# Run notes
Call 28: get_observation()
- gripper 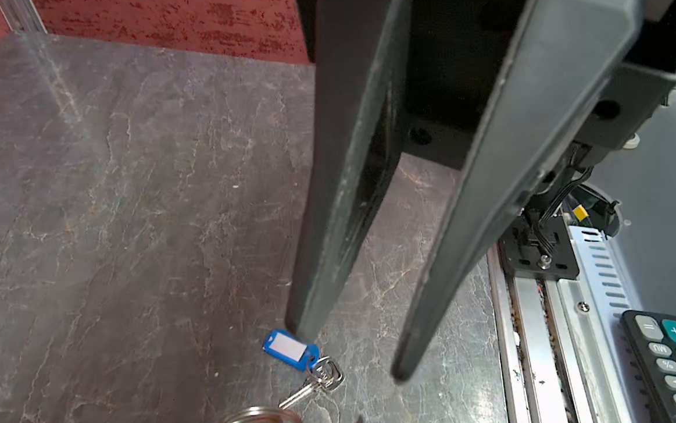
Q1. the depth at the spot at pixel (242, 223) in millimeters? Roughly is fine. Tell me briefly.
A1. Depth: 404 mm.

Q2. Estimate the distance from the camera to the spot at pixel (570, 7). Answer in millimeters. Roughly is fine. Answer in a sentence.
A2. It's roughly 79 mm from the lens.

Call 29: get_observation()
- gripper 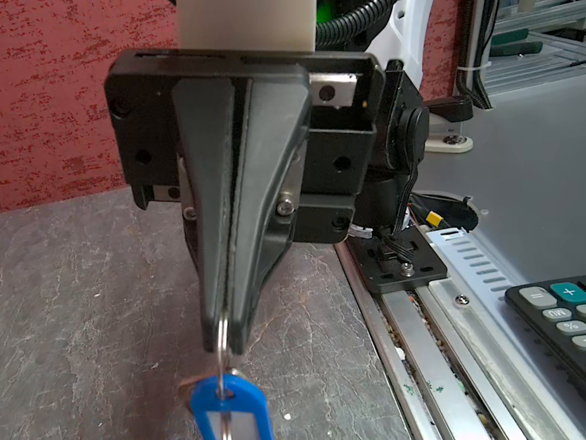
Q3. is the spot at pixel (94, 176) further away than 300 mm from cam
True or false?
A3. true

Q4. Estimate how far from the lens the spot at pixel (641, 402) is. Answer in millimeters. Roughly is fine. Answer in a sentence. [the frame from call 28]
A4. The spot at pixel (641, 402) sits about 278 mm away.

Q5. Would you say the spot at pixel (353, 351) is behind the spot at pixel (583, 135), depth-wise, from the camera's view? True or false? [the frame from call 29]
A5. false

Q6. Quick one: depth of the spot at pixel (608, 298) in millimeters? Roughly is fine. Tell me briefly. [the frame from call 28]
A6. Depth: 345 mm.

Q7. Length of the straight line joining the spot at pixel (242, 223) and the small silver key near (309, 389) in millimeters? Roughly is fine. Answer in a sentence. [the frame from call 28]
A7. It's about 179 mm.

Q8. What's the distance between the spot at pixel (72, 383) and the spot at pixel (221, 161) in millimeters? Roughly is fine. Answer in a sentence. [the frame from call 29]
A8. They're about 298 mm apart.

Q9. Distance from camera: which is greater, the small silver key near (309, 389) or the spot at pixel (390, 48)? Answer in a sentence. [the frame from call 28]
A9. The small silver key near (309, 389), it's more distant.

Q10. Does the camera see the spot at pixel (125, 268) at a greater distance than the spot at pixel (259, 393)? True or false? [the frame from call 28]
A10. true

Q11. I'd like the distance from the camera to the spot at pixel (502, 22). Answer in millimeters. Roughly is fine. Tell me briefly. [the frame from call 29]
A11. Estimated at 985 mm.

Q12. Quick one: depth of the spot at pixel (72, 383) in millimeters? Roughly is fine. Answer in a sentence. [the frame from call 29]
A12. The depth is 304 mm.

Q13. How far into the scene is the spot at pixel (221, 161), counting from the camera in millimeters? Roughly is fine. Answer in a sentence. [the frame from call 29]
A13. The depth is 114 mm.

